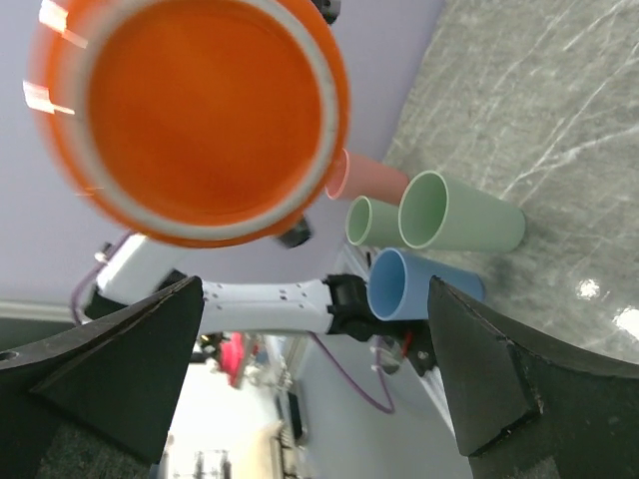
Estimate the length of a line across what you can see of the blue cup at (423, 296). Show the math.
True size ≈ 7.2 cm
Opposite edges: (417, 319), (434, 261)
Size in pixels = √((434 - 417)² + (319 - 261)²) = 60 px
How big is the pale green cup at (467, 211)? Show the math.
True size ≈ 14.4 cm
Opposite edges: (399, 208), (523, 215)
Size in pixels = √((523 - 399)² + (215 - 208)²) = 124 px
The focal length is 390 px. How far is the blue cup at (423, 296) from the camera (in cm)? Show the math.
Distance = focal length · true size / size in pixels = 390 · 7.2 / 60 = 46.8 cm
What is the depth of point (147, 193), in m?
0.117
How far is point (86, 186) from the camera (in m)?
0.110
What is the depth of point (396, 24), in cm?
69.9
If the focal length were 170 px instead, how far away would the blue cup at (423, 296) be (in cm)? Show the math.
Distance = focal length · true size / size in pixels = 170 · 7.2 / 60 = 20.4 cm
